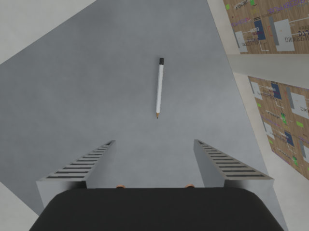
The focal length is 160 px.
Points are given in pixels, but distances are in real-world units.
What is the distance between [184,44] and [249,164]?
0.381m

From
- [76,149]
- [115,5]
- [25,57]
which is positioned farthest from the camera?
[76,149]

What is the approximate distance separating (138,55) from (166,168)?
0.313 meters

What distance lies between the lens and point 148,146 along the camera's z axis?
1.450ft

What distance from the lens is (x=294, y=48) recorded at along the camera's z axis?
2.032 feet

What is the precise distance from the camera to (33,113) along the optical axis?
1.317ft

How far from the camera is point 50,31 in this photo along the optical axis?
0.340m

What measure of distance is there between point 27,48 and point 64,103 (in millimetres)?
135

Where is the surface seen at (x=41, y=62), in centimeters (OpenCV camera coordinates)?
(-25.0, -11.8, 36.1)

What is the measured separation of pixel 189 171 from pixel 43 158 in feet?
1.348

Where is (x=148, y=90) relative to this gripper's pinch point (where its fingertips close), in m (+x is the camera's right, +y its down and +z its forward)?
(-0.016, -0.087, 0.236)

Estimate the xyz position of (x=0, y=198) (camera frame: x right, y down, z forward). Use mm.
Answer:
(-1302, 699, 1377)

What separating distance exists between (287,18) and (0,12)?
1392 mm

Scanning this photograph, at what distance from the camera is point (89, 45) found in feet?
1.152

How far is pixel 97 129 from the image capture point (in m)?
0.421

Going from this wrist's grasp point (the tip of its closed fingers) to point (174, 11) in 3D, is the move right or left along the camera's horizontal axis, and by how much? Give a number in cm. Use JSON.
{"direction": "right", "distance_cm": 3.9}

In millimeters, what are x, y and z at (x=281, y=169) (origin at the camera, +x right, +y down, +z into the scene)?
(1035, 444, 1333)

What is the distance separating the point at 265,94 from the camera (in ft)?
3.164

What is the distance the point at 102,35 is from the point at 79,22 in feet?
0.163

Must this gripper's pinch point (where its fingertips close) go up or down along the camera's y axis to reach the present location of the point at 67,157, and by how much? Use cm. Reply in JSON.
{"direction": "down", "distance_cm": 8.9}

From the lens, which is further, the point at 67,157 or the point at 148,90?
the point at 67,157

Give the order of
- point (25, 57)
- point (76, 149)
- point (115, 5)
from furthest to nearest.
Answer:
point (76, 149)
point (25, 57)
point (115, 5)

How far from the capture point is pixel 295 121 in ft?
2.688

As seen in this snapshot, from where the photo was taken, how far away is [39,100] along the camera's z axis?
0.391 metres

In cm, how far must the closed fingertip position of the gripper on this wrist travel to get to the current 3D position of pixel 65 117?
33.9

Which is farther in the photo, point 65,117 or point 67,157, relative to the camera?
point 67,157
